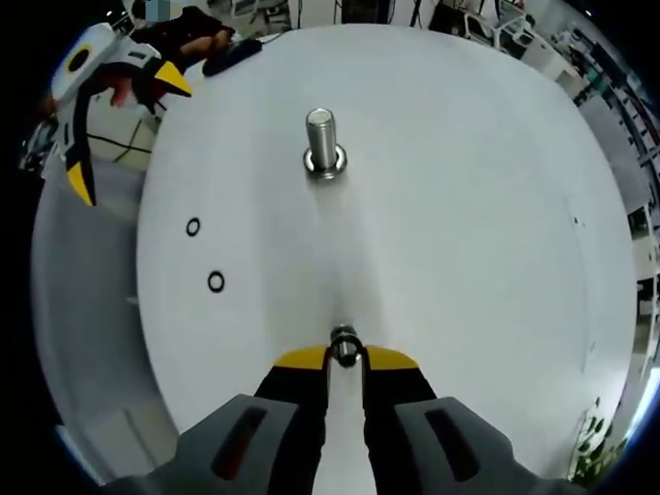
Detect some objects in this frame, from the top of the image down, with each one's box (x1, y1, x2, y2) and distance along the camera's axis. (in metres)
- silver metal bolt: [303, 108, 346, 179], 0.153 m
- black rubber ring: [186, 218, 201, 237], 0.176 m
- silver metal bolt: [331, 325, 360, 368], 0.123 m

